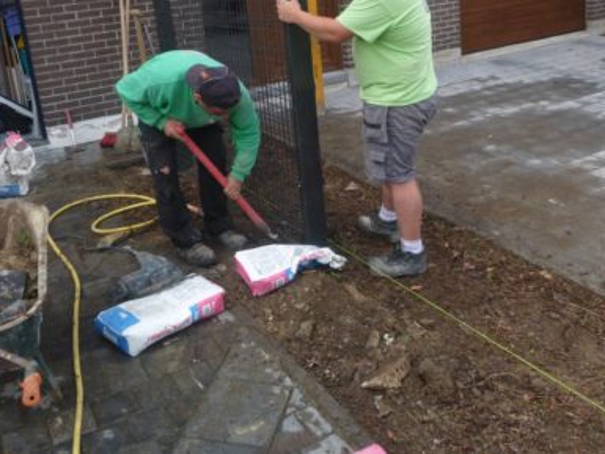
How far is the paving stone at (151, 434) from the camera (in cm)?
262.5
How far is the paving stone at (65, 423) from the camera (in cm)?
267.2
